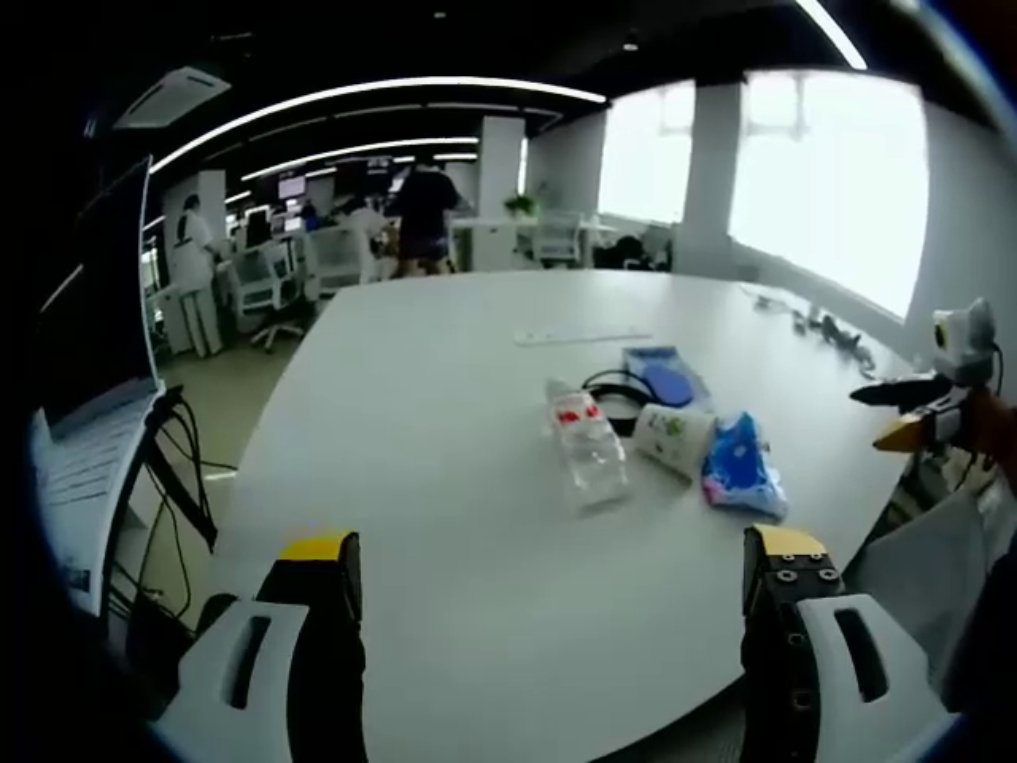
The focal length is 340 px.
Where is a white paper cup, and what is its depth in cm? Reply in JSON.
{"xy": [672, 439], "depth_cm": 33.2}
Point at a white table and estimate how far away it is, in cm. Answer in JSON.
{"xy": [429, 414], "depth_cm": 41.7}
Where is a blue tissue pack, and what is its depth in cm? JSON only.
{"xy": [739, 468], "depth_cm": 33.4}
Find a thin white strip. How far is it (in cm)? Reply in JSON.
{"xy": [580, 337], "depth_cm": 64.9}
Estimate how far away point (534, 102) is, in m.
3.827
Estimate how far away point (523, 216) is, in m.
3.401
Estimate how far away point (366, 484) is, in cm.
30.7
